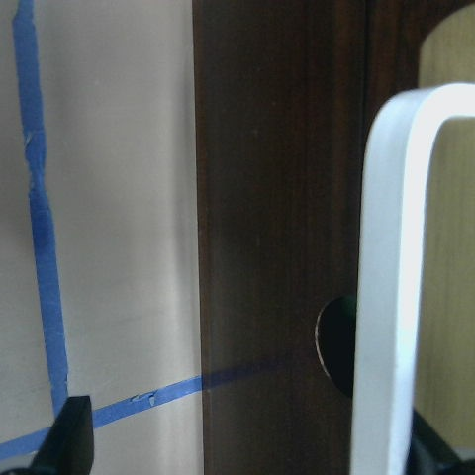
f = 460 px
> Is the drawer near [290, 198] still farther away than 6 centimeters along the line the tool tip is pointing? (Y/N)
N
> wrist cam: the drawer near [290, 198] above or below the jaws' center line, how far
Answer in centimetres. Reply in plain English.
7.1 centimeters up.
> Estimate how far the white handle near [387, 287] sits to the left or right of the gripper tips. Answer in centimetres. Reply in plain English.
3.7 centimeters right, more or less.
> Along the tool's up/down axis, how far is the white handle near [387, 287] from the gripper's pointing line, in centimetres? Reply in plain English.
Estimate: 5.0 centimeters up.
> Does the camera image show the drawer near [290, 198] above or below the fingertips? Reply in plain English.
In the camera image, the drawer near [290, 198] is above the fingertips.
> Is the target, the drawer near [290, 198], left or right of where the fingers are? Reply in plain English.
Hmm, right.
